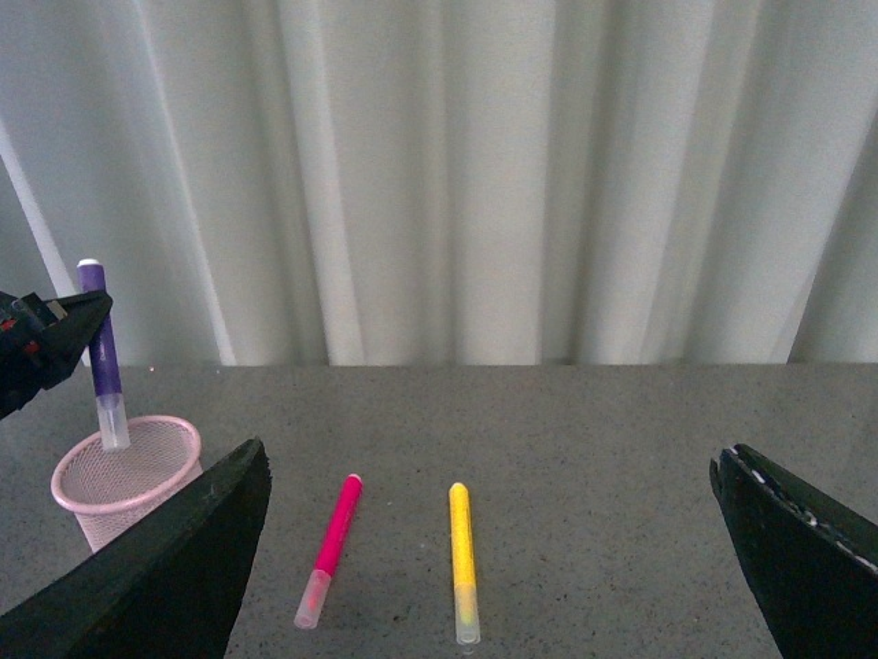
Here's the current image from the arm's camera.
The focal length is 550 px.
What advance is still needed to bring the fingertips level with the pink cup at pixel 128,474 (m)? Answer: 0.202
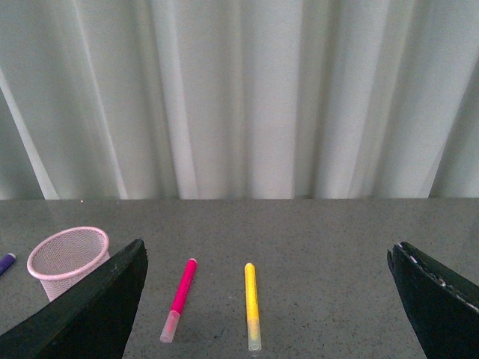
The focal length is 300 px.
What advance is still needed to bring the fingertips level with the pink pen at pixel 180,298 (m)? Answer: 0.196
